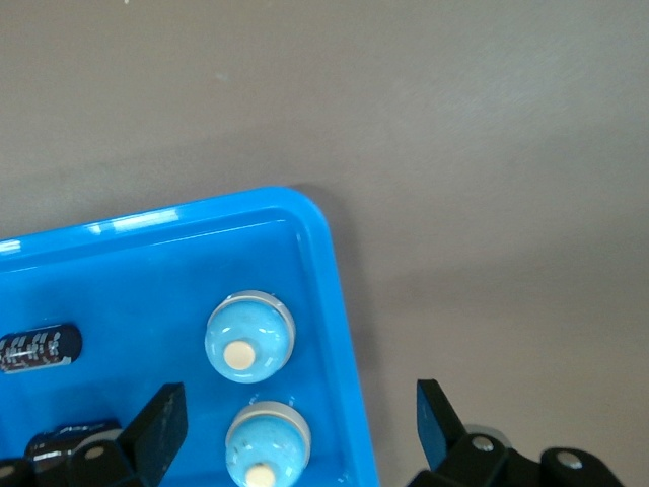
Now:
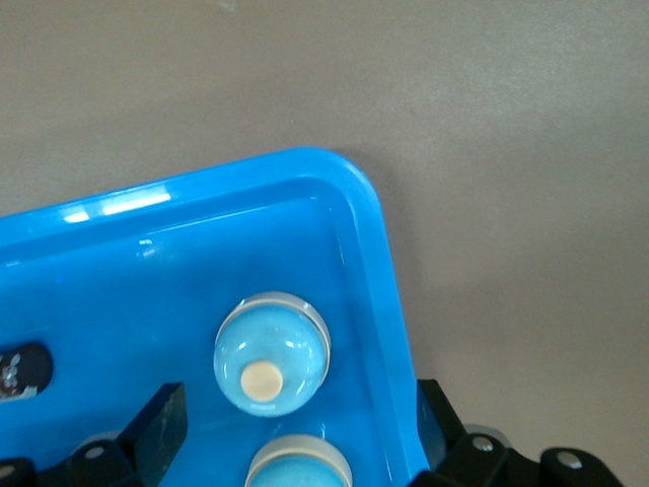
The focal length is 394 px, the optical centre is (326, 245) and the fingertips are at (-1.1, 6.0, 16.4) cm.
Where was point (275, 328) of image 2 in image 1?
[251, 317]
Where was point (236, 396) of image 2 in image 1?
[221, 366]
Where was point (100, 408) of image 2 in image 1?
[118, 376]
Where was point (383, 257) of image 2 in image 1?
[330, 267]
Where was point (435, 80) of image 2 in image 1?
[376, 135]
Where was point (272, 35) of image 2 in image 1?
[255, 97]
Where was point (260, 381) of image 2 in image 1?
[238, 356]
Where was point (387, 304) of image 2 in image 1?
[333, 302]
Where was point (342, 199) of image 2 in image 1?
[302, 225]
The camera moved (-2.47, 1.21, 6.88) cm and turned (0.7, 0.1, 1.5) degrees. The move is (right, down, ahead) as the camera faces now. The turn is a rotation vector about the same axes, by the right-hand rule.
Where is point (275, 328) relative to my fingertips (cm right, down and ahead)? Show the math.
Same point in image 1: (251, 317)
Lens distortion: small
Corrected for the turn = (251, 317) rotated by (-0.7, -0.1, -1.5) degrees = (252, 324)
Shift in x = 252 - 275 = -23 px
Pixels from centre = 252 - 326 = -74 px
Depth = (focal length · move right - pixels from centre · move ahead) / shift = (394 · (-2.47) - (-74) · 6.88) / (-23) = (-973.18 - (-509.12)) / (-23) = -464.06 / (-23) = 20.2 cm
Right of the camera = (x - centre x) · depth / focal length = (275 - 326) · 20.2 / 394 = -2.6 cm
Down from the camera = (y - centre y) · depth / focal length = (328 - 245) · 20.2 / 394 = 4.3 cm
Offset = (right, down, depth) - fingertips = (-2.6, 4.3, 20.2) - (-1.1, 6.0, 16.4) = (-1.5, -1.7, 3.8) cm
Would the fingertips close on that exact spot? no
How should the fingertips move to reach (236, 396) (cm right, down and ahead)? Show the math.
Same point in image 1: (221, 366)
Lens distortion: small
Corrected for the turn = (221, 366) rotated by (-0.7, -0.1, -1.5) degrees = (223, 374)
Shift in y = 374 - 396 = -22 px
Pixels from centre = 374 - 245 = 129 px
Depth = (focal length · move down - pixels from centre · move ahead) / shift = (394 · 1.21 - 129 · 6.88) / (-22) = (476.74 - 887.52) / (-22) = -410.78 / (-22) = 18.7 cm
Right of the camera = (x - centre x) · depth / focal length = (236 - 326) · 18.7 / 394 = -4.3 cm
Down from the camera = (y - centre y) · depth / focal length = (396 - 245) · 18.7 / 394 = 7.2 cm
Offset = (right, down, depth) - fingertips = (-4.3, 7.2, 18.7) - (-1.1, 6.0, 16.4) = (-3.2, 1.2, 2.3) cm
Would the fingertips close on that exact spot? no
